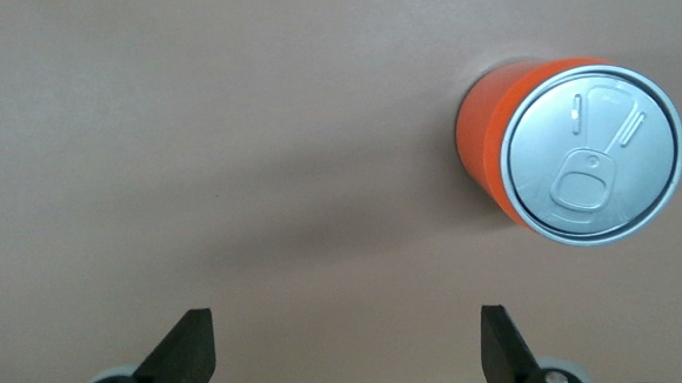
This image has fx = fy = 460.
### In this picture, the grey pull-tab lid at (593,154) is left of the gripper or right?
right

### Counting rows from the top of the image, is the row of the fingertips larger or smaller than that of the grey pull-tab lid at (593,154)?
larger

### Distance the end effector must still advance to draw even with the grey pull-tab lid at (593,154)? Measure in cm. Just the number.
24.5

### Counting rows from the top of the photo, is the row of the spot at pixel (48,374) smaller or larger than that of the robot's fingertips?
larger

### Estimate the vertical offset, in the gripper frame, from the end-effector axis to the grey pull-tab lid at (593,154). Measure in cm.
2.5 up

